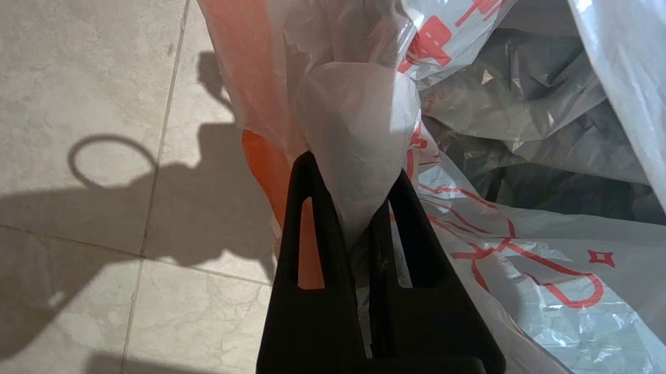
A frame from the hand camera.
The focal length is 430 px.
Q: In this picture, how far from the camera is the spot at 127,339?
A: 41.0cm
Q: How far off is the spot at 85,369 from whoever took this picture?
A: 41.3cm
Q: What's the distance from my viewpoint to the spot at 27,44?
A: 35.2cm
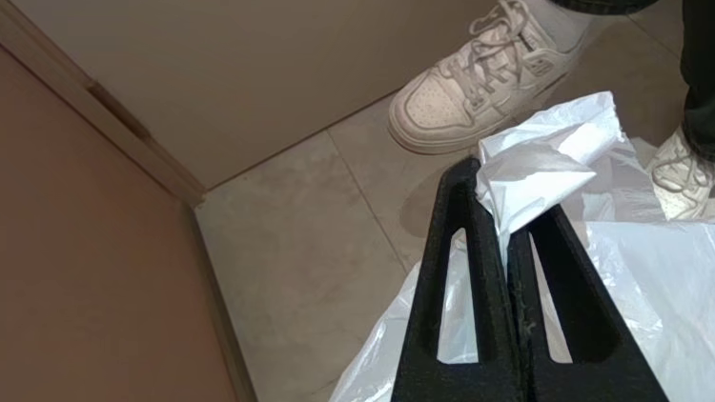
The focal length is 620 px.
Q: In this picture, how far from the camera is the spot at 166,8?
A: 77.4cm
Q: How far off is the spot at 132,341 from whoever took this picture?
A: 59.5cm
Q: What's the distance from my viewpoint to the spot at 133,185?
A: 81.2cm
